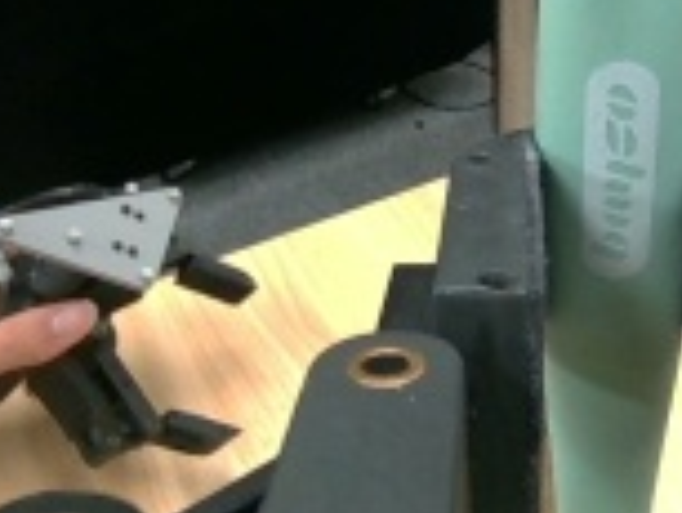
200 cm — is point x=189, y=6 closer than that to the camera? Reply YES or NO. YES
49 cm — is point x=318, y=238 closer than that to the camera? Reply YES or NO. NO
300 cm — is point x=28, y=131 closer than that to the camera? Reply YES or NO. YES
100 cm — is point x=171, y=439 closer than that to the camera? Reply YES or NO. YES
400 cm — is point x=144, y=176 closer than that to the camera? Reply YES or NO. YES
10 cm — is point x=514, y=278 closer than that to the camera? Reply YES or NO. YES
